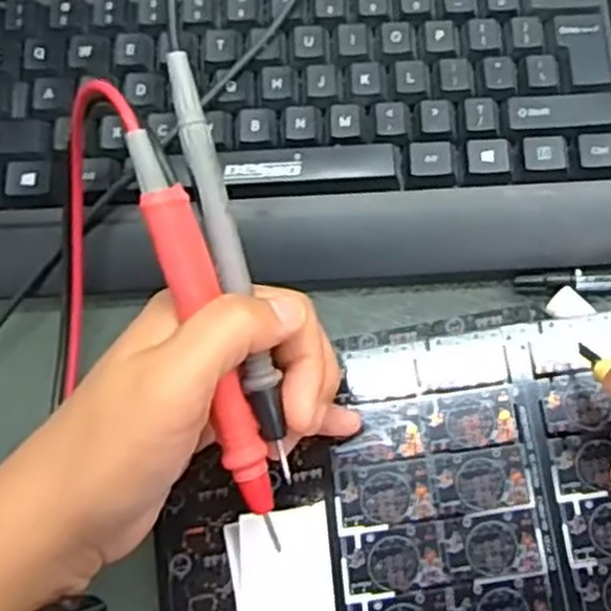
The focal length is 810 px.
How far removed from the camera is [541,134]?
33.3 centimetres

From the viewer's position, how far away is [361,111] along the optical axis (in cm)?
34.4

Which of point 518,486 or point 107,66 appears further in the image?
point 107,66

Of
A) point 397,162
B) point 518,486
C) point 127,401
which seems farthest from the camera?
point 397,162

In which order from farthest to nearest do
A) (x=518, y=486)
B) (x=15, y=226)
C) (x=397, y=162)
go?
(x=15, y=226), (x=397, y=162), (x=518, y=486)

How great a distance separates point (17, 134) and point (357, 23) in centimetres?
15.2

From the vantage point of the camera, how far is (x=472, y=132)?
1.102ft

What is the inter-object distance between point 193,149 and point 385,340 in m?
0.118

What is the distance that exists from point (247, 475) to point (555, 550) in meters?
0.120

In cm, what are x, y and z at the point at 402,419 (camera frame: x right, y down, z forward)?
(4.0, 4.6, 32.2)

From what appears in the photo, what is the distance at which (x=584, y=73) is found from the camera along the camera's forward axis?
0.337m

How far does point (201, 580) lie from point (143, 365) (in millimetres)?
105

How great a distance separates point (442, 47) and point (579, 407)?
16.5 cm

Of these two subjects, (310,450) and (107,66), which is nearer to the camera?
(310,450)

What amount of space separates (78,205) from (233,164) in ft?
0.206

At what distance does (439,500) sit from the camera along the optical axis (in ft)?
1.012

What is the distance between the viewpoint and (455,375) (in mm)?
325

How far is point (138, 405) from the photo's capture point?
24.4 centimetres

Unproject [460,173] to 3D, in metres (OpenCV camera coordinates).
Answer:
(0.066, -0.056, 0.335)

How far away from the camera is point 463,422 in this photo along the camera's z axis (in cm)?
31.7

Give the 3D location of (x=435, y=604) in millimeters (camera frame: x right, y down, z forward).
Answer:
(49, 110, 297)

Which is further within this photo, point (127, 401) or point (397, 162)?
point (397, 162)

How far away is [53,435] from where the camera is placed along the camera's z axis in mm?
257
